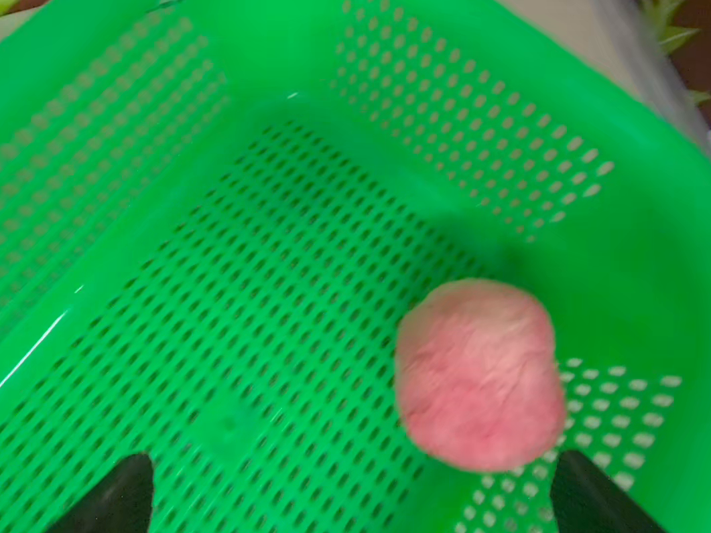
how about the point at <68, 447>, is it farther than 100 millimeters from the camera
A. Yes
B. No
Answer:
A
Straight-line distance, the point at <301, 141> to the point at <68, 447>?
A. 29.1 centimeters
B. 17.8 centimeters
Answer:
B
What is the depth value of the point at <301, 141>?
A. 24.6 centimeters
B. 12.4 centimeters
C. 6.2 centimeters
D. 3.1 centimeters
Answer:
A
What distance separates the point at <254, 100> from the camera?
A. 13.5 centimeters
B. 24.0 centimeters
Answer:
B
